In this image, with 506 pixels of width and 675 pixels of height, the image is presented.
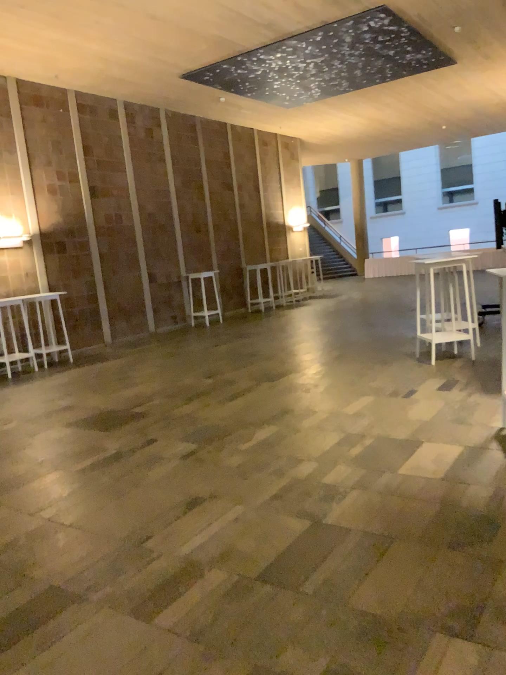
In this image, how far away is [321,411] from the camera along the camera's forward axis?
4934mm

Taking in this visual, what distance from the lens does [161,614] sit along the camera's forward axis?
2393mm

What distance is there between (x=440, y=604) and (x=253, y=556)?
2.96 feet

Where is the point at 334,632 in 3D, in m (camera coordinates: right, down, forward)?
(0.32, 1.16, 2.17)

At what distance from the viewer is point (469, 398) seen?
192 inches

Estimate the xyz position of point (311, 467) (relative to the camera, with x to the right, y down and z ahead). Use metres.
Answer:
(0.40, 0.92, 3.79)

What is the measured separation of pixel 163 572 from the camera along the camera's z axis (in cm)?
270

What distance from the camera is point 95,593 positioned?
2586 mm

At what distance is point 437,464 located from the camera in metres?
3.62

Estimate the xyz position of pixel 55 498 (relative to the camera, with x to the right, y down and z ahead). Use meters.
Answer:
(-1.29, 1.11, 3.71)

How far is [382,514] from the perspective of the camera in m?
3.06

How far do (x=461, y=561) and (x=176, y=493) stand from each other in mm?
1757

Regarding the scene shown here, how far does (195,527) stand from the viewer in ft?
10.2

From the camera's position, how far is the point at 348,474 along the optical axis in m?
3.61

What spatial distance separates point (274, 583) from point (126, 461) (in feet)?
6.58

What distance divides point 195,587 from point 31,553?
1.02 metres
